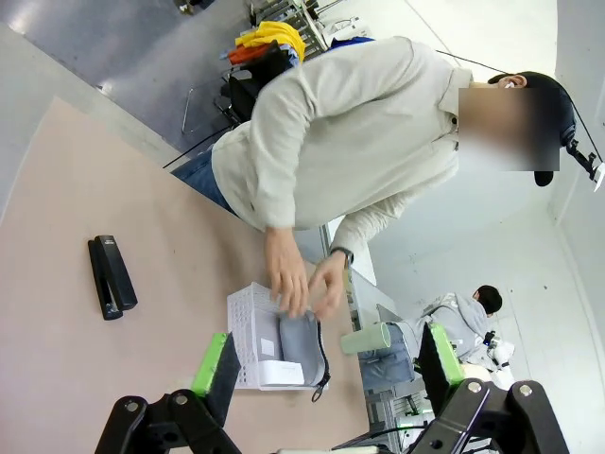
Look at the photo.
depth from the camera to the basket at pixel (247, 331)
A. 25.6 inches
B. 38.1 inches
A.
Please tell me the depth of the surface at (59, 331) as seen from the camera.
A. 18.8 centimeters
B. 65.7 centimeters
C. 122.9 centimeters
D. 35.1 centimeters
D.
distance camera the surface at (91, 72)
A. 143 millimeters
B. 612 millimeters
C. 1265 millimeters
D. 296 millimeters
C.
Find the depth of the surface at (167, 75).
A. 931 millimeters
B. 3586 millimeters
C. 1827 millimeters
C.
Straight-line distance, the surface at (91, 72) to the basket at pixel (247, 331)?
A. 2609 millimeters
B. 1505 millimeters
B.
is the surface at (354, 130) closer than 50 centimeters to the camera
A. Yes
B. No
B.
